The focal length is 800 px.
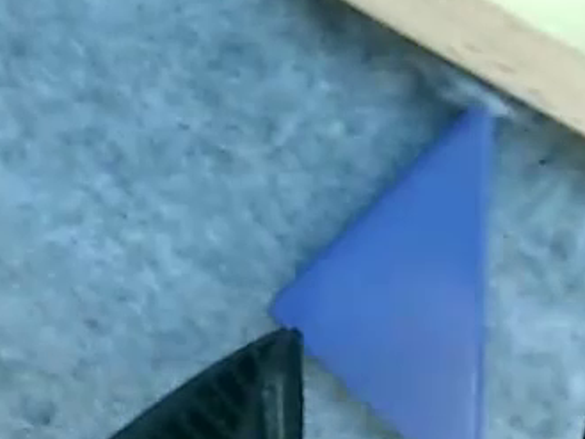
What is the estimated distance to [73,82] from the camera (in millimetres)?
126

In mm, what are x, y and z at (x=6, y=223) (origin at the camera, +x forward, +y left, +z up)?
(134, 46, -1)

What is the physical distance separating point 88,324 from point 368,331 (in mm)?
49

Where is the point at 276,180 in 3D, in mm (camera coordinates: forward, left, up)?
(127, 3, 6)

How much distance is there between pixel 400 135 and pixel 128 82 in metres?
0.04

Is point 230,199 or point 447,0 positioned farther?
point 230,199

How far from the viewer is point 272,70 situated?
12.1 centimetres

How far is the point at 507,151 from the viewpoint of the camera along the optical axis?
121mm

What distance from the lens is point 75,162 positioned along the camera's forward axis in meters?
0.13

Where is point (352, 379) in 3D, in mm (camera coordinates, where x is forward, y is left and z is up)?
(127, -10, -25)

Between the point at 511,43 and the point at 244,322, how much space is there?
6.3 centimetres

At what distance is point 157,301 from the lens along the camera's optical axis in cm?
13.6

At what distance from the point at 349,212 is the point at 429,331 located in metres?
0.02

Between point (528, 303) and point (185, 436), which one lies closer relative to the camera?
point (185, 436)

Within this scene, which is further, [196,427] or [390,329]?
[390,329]

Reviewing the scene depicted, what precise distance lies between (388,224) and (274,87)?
2.7 cm

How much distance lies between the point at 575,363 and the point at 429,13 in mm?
64

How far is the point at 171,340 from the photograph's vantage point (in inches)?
5.44

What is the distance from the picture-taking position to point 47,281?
137mm

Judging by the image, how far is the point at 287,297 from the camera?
12.4 centimetres

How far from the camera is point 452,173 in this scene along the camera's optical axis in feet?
0.37
